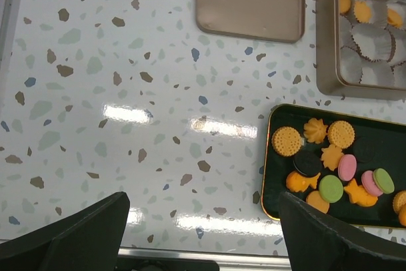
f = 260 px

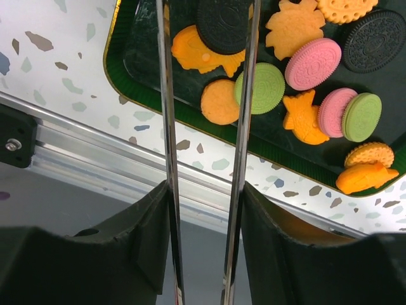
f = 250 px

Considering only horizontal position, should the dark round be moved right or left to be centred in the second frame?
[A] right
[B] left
[B] left
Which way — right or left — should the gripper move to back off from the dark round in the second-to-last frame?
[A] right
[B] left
[B] left
